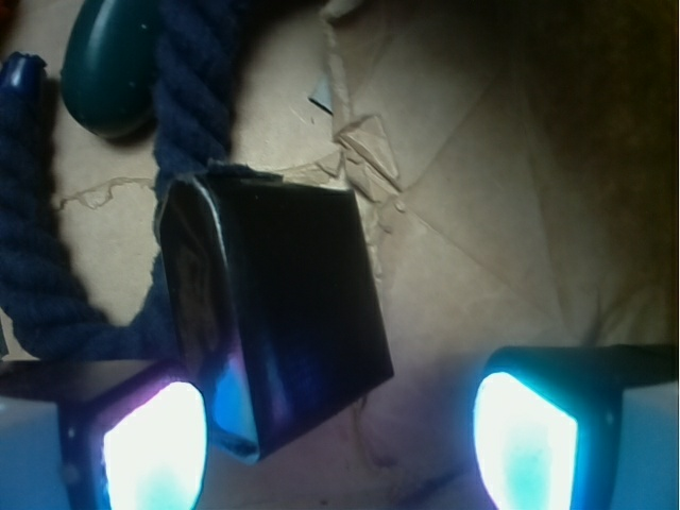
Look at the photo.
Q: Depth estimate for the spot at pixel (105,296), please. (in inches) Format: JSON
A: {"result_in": 3.6}
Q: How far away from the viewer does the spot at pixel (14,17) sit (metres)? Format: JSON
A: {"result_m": 0.092}
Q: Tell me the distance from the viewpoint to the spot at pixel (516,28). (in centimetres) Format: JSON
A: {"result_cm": 9.1}
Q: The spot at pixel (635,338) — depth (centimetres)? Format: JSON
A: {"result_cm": 8.3}
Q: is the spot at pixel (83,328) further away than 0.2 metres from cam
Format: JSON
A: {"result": false}
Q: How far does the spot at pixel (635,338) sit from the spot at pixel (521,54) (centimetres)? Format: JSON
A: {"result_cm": 8.2}
